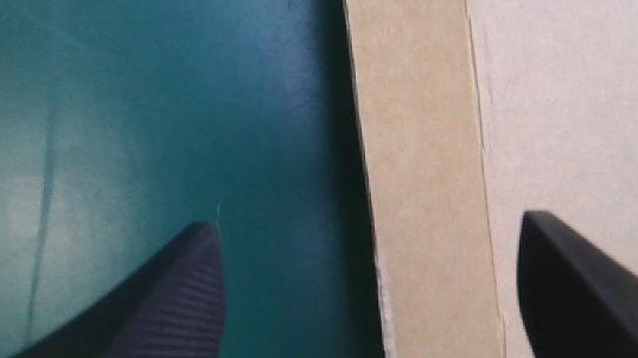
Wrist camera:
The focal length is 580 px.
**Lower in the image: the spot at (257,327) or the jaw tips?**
the spot at (257,327)

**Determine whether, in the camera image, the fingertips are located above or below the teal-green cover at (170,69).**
below

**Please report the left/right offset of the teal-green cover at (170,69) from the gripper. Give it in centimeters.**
left: 8.5cm

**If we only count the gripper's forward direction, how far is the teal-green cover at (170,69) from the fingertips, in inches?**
5.7in

